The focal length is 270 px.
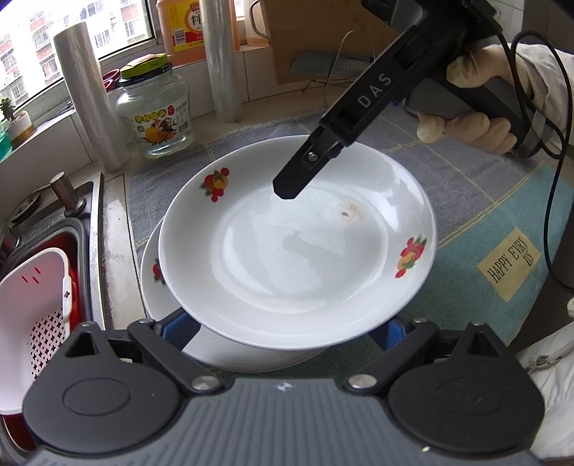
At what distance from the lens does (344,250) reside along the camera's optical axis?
17.5cm

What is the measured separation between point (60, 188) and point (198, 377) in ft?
1.273

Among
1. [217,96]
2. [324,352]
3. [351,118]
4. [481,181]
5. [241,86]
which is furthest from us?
[241,86]

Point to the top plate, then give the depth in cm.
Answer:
(298,251), 17.8 cm

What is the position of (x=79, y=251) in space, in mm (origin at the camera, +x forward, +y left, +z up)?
(266, 260, -12)

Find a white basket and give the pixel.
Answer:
(36, 305)

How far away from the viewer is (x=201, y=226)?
0.598ft

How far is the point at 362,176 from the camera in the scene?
0.634 feet

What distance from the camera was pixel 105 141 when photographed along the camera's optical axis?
12.83 inches

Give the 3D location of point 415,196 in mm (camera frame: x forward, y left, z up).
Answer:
(153, -83, 28)

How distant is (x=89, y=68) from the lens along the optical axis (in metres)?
0.239

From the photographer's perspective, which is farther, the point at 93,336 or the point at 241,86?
the point at 241,86

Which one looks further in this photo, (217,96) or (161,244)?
(217,96)

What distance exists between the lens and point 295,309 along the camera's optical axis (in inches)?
5.94

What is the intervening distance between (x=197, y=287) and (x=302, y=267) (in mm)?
67

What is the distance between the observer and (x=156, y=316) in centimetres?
16.3

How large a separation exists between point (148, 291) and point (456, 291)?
262 mm

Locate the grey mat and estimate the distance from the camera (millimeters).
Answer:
[466,186], 298 millimeters

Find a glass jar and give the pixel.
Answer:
(154, 111)

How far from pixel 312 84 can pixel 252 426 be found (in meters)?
0.607

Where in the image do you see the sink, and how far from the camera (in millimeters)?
(95, 222), 276 millimeters

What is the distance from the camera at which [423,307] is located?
0.660 feet
